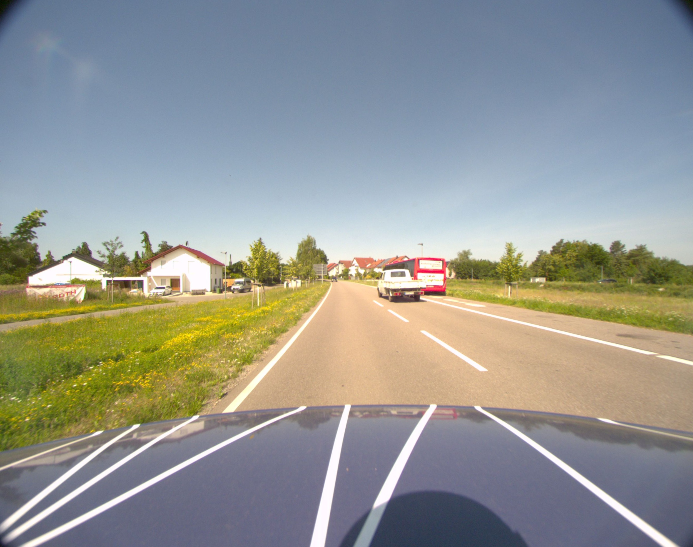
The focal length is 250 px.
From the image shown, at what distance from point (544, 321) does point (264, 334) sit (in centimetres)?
939

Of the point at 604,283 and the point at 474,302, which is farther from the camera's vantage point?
the point at 604,283

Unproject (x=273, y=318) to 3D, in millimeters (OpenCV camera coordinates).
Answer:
(-2979, 1832, 10288)

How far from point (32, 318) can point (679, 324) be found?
27.3 meters

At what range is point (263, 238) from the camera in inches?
2834

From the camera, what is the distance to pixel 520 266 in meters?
16.3

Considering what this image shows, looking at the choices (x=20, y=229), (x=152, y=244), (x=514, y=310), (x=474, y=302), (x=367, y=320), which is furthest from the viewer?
(x=152, y=244)

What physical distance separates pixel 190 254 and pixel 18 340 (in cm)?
3988

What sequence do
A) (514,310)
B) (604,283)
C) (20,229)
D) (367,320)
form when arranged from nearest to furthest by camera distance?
(20,229), (367,320), (514,310), (604,283)

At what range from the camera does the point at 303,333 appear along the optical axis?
25.2 ft

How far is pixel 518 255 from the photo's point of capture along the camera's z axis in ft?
55.1

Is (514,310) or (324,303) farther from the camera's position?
(324,303)

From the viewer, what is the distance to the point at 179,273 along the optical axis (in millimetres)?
43050

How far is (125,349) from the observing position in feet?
26.5

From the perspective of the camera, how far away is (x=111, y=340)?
29.5ft

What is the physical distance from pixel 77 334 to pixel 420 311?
13.6m

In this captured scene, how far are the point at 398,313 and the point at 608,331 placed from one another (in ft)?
21.6

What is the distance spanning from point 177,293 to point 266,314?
3890 cm

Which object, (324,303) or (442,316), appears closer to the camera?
(442,316)

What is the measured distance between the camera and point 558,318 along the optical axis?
970cm

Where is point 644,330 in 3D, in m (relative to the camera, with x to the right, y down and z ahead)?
(8.98, 1.72, 7.50)

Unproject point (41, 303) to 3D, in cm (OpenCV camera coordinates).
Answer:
(-2258, 223, 1887)

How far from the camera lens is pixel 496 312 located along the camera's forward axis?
1104 cm
